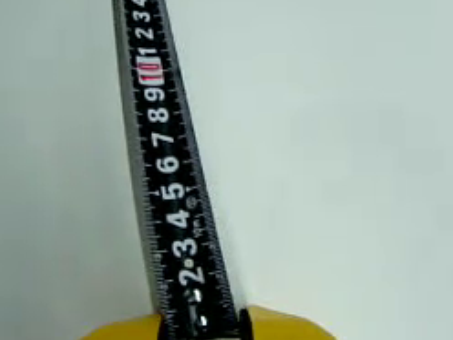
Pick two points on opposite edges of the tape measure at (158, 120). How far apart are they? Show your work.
True size ≈ 2.3 cm
Opposite edges: (129, 127), (189, 113)
Apparent size = sqrt((189 - 129)^2 + (127 - 113)^2) = 62 px
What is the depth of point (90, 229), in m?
0.137
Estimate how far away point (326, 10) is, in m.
0.182
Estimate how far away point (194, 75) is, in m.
0.164
